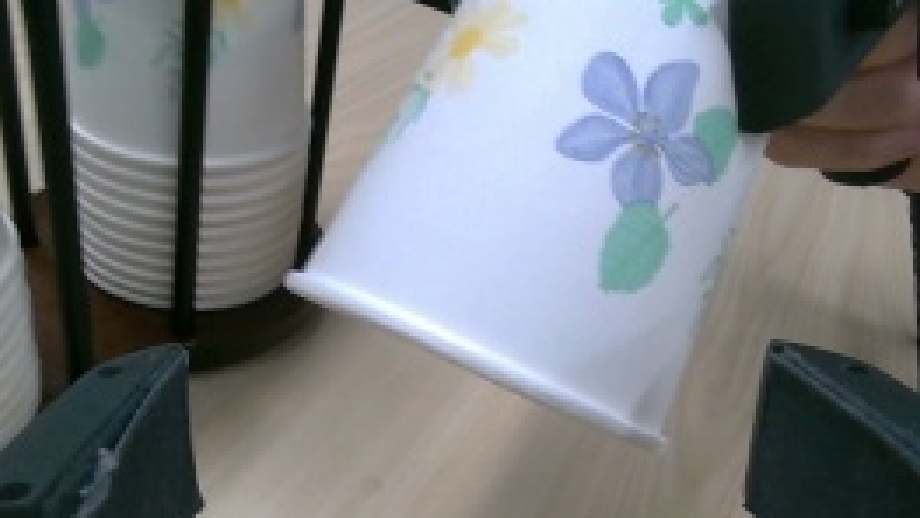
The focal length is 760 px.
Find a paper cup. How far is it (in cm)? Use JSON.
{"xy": [529, 232], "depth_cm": 10.1}
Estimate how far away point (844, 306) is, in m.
0.341
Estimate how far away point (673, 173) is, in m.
0.106
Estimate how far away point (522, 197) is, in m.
0.101
